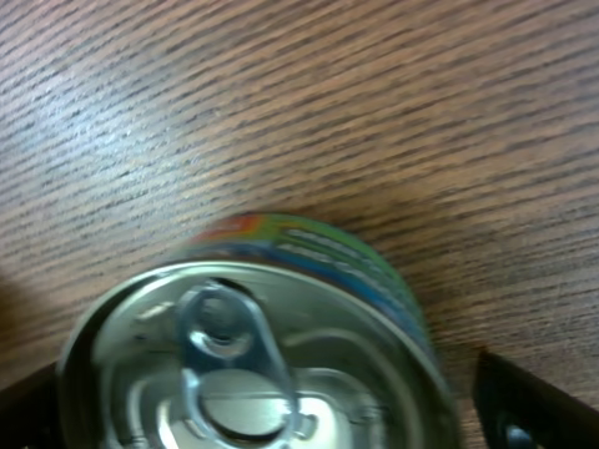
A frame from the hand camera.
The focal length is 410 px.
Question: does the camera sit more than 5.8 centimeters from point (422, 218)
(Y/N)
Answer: Y

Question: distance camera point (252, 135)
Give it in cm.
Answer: 9.1

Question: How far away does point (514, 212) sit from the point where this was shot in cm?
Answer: 8.7

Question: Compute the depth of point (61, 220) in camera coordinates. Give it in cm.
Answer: 10.5

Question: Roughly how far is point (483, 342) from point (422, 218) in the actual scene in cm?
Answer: 3.4

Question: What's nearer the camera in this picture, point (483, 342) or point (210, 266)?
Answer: point (210, 266)

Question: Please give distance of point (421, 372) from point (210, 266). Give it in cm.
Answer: 4.1

